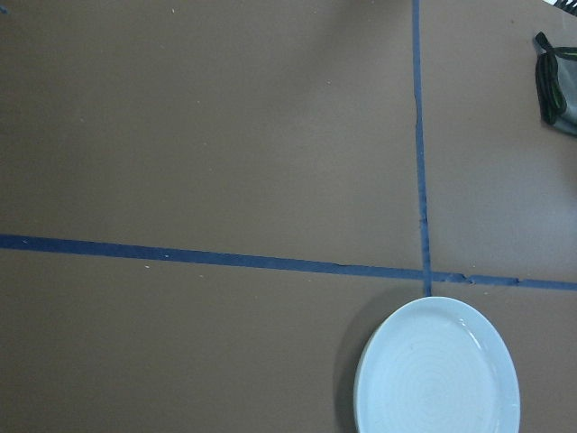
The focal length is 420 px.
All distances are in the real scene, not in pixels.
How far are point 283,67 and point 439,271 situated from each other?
0.256 meters

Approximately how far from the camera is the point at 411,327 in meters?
0.387

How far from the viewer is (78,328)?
300 mm

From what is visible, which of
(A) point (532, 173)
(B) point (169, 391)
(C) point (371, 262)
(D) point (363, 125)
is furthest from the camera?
(A) point (532, 173)

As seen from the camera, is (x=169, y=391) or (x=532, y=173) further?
(x=532, y=173)

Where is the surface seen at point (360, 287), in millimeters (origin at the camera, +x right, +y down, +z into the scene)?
(66, 63, 388)

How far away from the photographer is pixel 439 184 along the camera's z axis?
448mm

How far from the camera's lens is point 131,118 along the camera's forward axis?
1.134 ft

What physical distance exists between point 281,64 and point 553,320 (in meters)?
0.404

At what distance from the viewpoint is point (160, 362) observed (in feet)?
1.032

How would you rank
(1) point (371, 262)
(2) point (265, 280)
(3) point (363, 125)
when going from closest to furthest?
(2) point (265, 280) → (1) point (371, 262) → (3) point (363, 125)

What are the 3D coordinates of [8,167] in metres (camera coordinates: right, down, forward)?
(-0.205, -0.038, 0.306)

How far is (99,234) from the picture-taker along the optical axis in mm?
319

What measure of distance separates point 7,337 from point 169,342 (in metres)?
0.107

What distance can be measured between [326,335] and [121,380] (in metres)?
0.168

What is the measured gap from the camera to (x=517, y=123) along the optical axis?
513mm

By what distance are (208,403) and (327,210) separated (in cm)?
19.2

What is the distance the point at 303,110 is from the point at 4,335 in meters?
0.303

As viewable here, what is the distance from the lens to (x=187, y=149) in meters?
0.357

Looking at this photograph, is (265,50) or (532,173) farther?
(532,173)

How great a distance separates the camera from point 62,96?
0.330 metres

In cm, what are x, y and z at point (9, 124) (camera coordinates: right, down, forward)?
(-20.9, -7.0, 31.2)

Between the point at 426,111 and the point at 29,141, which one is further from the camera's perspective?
the point at 426,111
